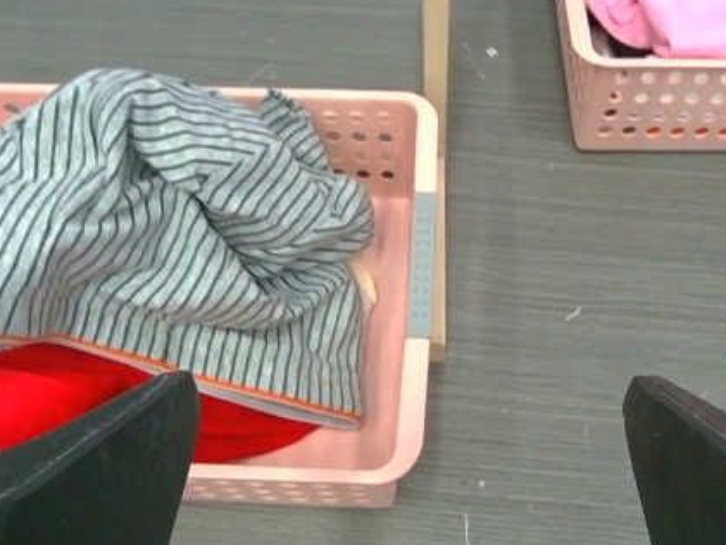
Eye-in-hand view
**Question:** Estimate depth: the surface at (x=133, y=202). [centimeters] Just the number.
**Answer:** 32.0

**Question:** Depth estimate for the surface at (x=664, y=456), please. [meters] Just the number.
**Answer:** 0.123

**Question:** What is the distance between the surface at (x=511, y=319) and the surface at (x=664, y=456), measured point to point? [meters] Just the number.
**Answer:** 0.299

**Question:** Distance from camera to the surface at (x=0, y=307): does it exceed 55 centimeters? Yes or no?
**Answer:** No.

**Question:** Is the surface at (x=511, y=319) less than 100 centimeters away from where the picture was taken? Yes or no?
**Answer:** Yes.

